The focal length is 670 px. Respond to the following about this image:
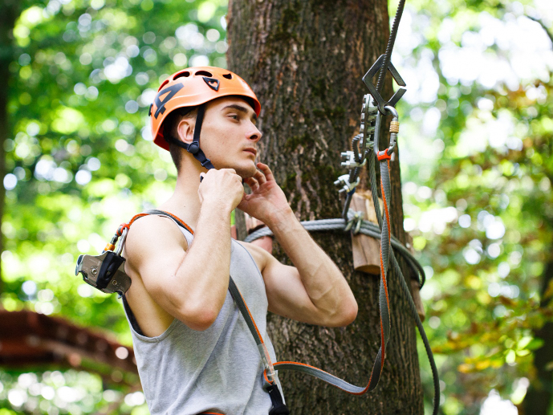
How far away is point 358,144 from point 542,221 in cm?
738

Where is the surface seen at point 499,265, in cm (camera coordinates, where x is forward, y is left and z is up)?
(1146, -373, -97)

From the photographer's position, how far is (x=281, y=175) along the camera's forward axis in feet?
9.87

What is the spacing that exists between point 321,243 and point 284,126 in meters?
0.58

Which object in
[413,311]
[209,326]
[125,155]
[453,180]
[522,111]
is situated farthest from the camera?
[125,155]

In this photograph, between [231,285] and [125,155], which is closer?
[231,285]

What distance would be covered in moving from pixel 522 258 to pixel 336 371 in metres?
10.1

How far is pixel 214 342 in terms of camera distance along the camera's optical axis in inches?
76.6

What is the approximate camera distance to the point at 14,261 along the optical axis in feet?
44.4

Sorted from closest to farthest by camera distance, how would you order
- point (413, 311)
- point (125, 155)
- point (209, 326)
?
1. point (209, 326)
2. point (413, 311)
3. point (125, 155)

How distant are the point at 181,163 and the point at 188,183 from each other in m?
0.09

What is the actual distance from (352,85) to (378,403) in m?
1.42

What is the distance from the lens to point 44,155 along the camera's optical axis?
11.6 metres

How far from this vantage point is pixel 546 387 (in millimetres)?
8756

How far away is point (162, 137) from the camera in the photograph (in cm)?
248

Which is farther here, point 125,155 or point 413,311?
point 125,155

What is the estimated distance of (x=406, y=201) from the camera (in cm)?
1368

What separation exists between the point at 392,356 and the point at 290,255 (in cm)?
77

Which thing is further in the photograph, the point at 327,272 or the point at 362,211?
the point at 362,211

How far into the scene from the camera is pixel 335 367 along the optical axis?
8.97 feet

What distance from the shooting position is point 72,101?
12.7 metres

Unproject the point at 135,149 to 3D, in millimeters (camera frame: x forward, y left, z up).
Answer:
(12597, 2676, 1095)

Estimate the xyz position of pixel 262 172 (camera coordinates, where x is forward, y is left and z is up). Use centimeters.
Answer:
(247, 5, 13)
